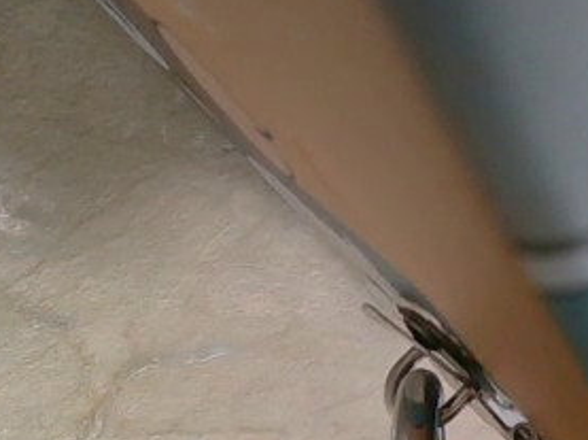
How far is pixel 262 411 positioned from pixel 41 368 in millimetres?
50

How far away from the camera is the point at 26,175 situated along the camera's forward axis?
0.346 feet

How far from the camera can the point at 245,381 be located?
0.501 ft

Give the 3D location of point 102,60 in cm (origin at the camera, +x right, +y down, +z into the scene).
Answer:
(-2.2, -1.9, 10.2)

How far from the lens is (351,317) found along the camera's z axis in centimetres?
16.0

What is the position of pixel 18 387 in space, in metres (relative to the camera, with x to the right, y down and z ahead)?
(-0.039, 0.024, 0.124)

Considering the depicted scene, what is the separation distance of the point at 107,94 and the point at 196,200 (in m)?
0.023

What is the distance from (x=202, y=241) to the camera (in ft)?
0.418

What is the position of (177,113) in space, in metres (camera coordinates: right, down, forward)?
(-0.015, -0.014, 0.112)

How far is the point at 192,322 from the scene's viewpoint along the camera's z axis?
0.447 feet

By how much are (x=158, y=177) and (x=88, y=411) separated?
0.042m

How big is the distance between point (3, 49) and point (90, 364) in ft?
0.173

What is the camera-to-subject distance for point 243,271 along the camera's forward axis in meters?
0.136

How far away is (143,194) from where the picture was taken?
117 millimetres

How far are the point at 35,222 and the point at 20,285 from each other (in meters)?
0.010

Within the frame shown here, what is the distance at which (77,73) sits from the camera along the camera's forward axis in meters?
0.101

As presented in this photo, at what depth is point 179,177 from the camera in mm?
118
